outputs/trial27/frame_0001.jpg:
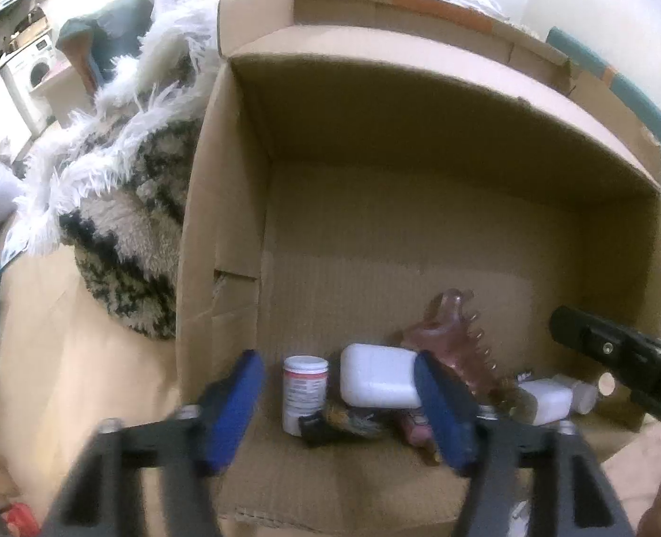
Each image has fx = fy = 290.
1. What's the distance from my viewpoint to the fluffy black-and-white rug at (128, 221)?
Roughly 149 millimeters.
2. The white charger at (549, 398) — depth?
Roughly 147 millimeters.
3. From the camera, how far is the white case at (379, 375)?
Roughly 154 millimeters.
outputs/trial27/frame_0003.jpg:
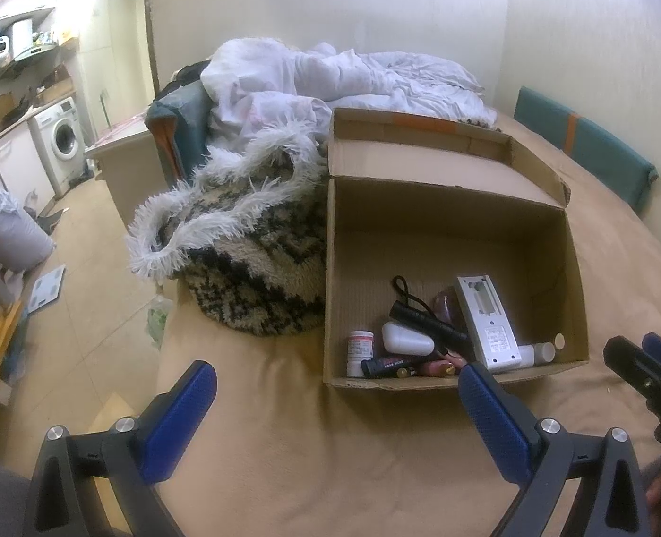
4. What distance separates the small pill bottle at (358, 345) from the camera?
Roughly 287 millimeters.
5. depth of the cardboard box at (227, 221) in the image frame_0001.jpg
Roughly 117 millimeters.
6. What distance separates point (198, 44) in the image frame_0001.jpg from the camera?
Roughly 121 millimeters.
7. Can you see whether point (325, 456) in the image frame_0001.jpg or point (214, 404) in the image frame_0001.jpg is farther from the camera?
Point (325, 456) in the image frame_0001.jpg.
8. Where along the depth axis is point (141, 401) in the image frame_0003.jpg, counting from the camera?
Roughly 709 millimeters.
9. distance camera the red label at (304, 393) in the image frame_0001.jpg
Roughly 156 millimeters.
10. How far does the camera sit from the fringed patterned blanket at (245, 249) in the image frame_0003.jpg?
Roughly 309 millimeters.
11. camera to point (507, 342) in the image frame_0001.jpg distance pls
Roughly 184 millimeters.
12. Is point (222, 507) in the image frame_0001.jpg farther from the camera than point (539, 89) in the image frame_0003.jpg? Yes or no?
No.
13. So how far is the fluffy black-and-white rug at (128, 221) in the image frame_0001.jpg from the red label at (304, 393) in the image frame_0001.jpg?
Roughly 151 millimeters.
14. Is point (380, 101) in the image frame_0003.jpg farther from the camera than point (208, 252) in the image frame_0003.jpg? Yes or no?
Yes.
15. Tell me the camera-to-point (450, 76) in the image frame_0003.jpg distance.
Roughly 1243 millimeters.
